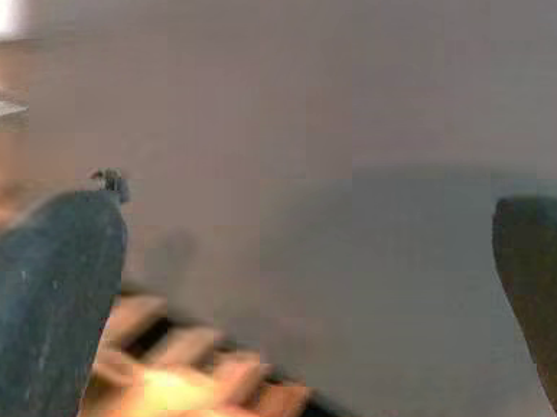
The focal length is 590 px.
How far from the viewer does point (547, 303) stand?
0.087m

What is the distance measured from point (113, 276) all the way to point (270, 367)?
258 mm

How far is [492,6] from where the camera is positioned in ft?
0.685

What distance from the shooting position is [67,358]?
0.074 metres

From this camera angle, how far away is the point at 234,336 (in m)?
0.356

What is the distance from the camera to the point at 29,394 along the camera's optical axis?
0.064m

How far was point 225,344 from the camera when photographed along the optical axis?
345 mm

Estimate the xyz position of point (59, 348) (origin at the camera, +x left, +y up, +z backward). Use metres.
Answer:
(0.026, -0.016, -0.071)

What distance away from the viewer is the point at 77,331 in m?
0.076

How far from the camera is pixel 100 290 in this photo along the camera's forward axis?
8.5 centimetres

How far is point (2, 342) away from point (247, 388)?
0.274 metres

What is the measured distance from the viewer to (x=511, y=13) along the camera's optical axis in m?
0.207

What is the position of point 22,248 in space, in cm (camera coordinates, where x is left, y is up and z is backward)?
(3.1, -0.5, -7.0)

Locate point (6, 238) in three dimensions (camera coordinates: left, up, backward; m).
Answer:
(0.034, -0.004, -0.073)
